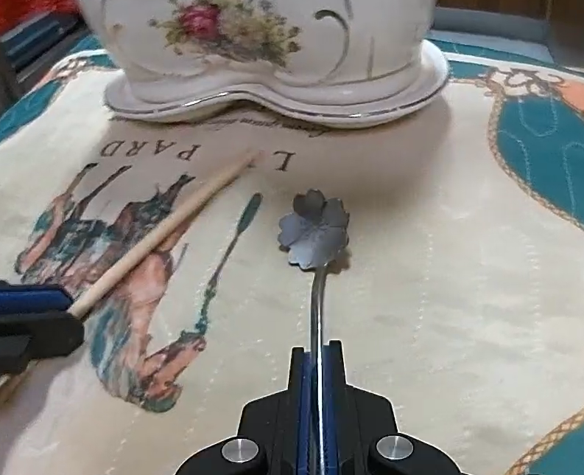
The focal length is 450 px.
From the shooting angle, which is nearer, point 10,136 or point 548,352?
point 548,352

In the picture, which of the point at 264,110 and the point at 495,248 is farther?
the point at 264,110

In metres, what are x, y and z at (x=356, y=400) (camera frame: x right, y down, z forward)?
(0.014, 0.036, 0.094)

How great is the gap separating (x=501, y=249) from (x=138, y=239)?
14.2 centimetres

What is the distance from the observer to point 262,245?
17.0cm

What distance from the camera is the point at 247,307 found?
15.1 cm

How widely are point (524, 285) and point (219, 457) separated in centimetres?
11.4

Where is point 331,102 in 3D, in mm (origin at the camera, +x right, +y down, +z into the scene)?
(17, -58, 188)

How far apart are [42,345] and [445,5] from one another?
63.36 inches

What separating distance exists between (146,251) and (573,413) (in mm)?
161

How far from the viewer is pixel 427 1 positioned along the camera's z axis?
0.533 feet

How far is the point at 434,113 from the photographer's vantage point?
21.3cm

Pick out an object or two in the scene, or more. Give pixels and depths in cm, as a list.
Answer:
- printed cloth (465, 278): 14.5 cm
- flower-shaped bowl (314, 231): 16.4 cm

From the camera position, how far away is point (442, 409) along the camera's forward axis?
0.116 metres

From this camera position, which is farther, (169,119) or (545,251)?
(169,119)

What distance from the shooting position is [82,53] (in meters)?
0.324

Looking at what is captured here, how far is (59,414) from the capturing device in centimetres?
12.9

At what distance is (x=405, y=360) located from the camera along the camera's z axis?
12.9cm
